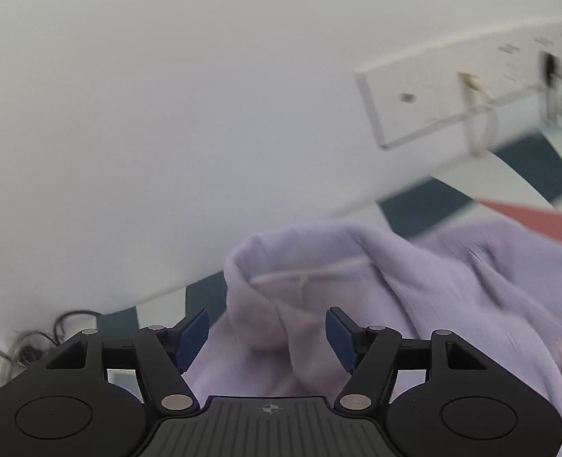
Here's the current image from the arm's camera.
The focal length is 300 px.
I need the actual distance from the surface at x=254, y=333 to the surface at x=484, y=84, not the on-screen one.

I'd say 37.3cm.

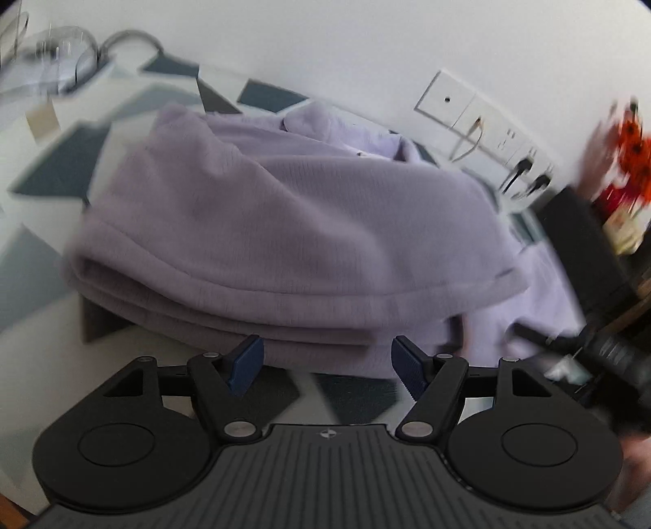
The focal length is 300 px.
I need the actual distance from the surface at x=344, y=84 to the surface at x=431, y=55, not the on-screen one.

I'd say 16.4cm.

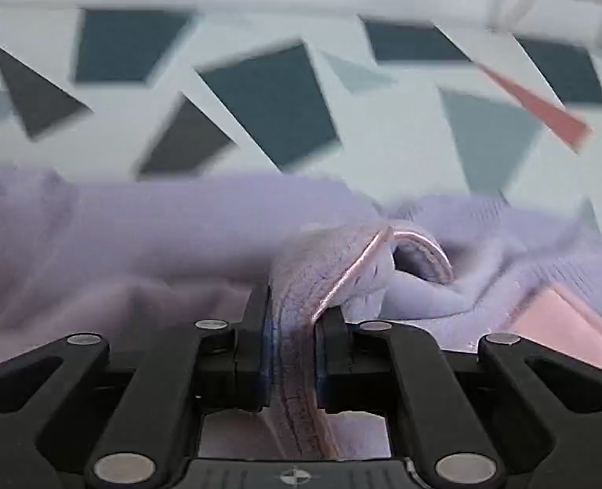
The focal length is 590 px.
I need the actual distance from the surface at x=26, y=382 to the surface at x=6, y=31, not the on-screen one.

I'd say 44.9cm.

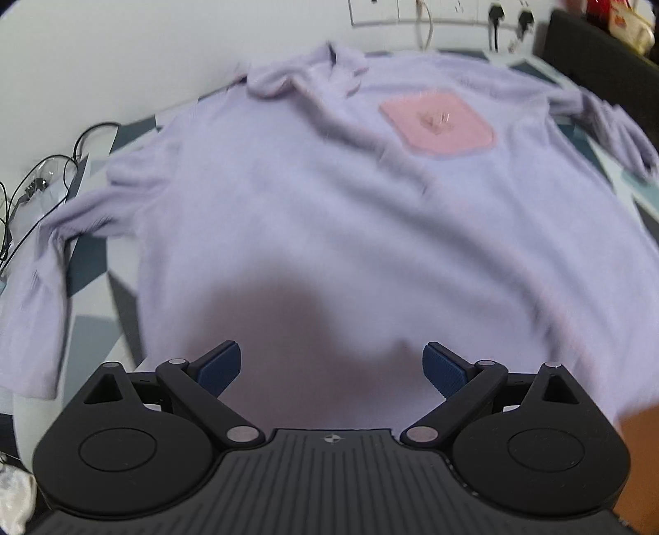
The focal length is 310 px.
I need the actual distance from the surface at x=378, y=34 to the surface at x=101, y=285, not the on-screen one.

I'd say 54.8cm.

